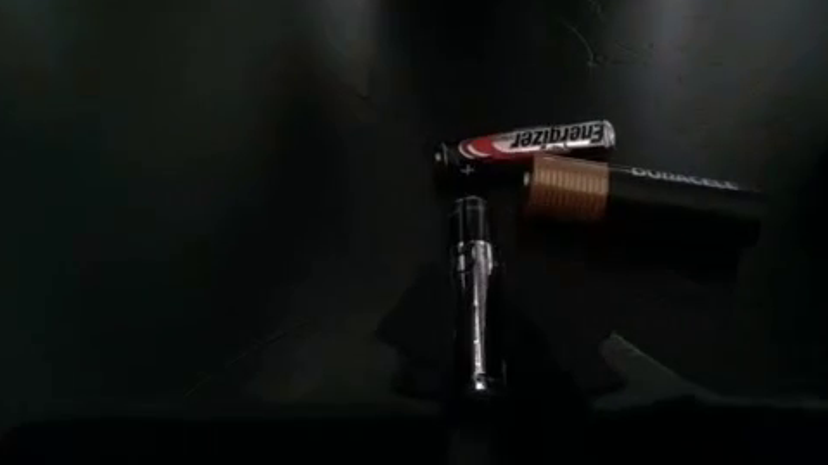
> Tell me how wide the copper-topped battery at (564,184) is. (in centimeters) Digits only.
1.6
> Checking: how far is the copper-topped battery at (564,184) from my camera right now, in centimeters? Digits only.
11.5
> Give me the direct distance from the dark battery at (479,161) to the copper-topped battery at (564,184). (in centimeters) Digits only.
1.9
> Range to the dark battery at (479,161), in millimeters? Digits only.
124
